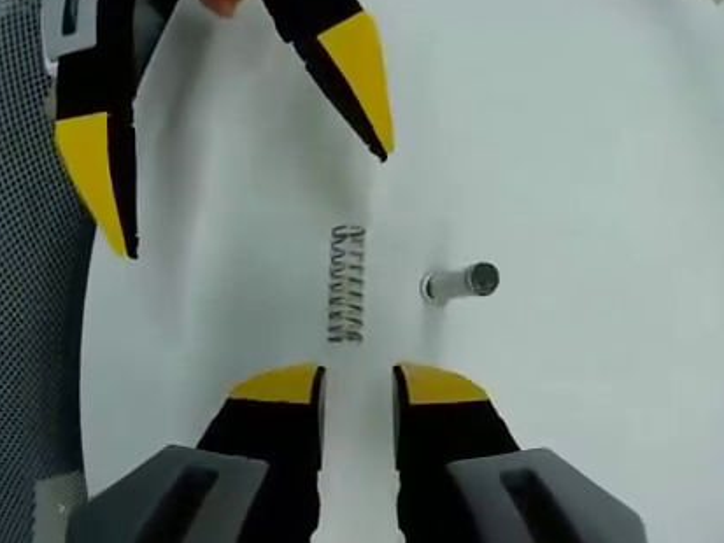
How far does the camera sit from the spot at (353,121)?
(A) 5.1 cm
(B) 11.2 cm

B

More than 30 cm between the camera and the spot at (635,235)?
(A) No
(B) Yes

A

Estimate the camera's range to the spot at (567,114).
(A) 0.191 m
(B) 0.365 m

A

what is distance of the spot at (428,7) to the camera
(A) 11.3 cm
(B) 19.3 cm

B

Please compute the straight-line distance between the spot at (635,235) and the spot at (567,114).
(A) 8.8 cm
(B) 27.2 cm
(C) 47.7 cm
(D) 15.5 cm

A

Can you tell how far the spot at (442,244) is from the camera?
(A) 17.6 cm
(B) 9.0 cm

A

